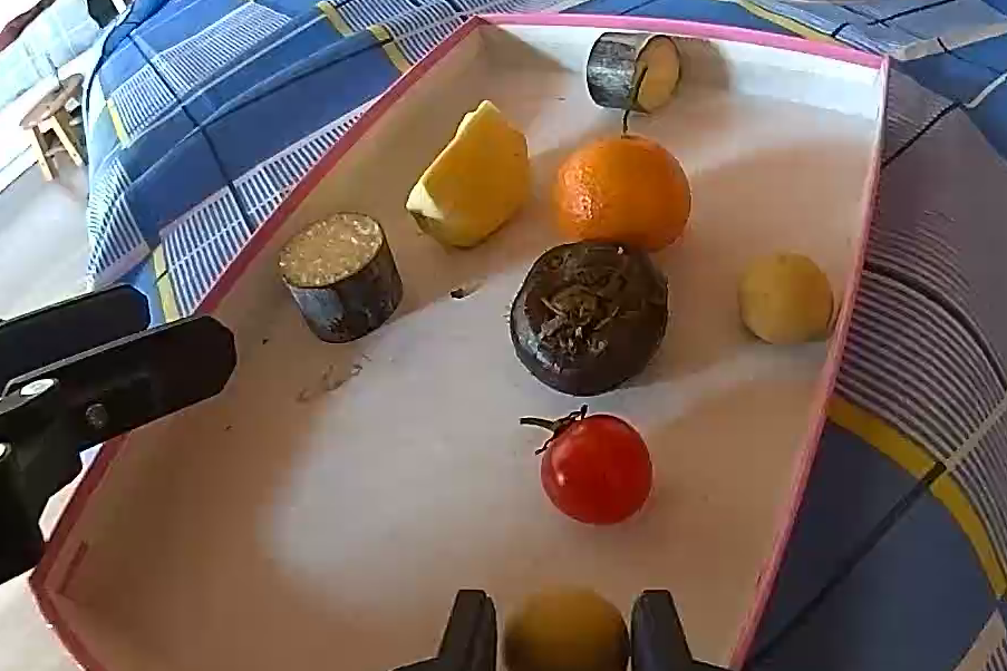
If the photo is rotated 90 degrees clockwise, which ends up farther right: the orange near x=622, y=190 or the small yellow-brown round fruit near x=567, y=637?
The orange.
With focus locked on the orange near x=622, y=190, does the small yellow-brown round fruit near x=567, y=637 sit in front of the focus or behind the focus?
In front of the focus.
